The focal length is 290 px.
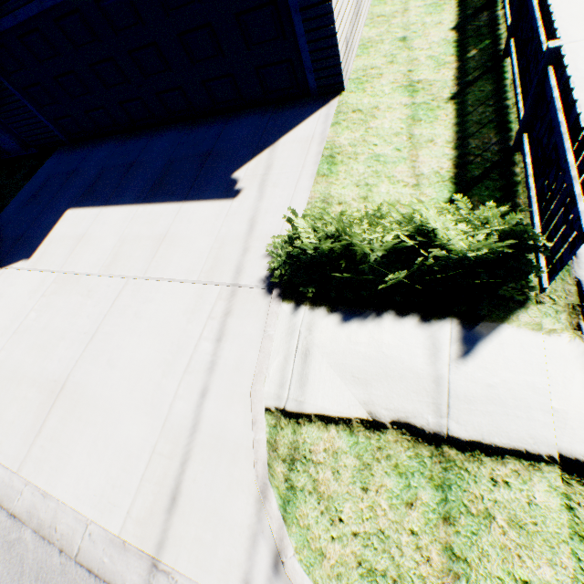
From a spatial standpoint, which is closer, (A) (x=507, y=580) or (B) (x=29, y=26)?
(A) (x=507, y=580)

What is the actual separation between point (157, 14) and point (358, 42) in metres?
4.51

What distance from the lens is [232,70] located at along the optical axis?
6.58m

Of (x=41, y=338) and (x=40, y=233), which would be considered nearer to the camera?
(x=41, y=338)

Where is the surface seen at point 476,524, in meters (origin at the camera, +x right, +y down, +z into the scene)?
(1.51, 1.90, 2.39)

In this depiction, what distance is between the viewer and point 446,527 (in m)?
2.43

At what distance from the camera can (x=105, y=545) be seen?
3252 millimetres

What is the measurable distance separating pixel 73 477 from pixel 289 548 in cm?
302

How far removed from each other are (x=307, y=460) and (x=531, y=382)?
228cm

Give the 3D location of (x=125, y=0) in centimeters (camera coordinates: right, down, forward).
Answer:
(-337, -589, 590)

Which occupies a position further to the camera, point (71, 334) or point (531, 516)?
point (71, 334)

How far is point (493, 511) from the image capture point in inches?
94.3

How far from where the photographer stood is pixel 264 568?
2.73 metres

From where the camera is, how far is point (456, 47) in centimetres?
586

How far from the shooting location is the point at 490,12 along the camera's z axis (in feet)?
20.0

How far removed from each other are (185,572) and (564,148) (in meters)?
5.47

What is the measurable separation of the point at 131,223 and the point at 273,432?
5.49m

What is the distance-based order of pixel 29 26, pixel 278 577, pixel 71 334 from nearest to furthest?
pixel 278 577 → pixel 71 334 → pixel 29 26

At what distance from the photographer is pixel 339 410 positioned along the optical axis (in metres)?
3.13

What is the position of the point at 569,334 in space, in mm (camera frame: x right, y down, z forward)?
(2691, 411, 2828)

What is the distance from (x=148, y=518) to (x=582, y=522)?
13.2 ft

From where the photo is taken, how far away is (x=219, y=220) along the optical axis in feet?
18.0

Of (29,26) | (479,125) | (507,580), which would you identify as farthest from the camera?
(29,26)
